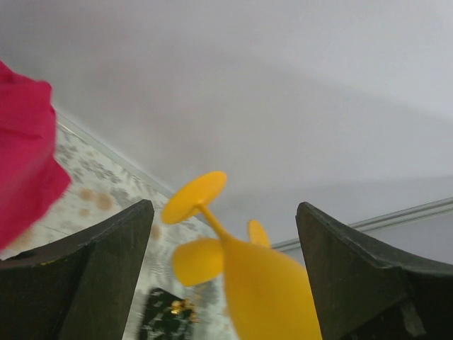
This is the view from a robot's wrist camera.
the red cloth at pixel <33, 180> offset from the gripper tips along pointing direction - 7.3 in
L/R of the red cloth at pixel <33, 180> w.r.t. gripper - Left
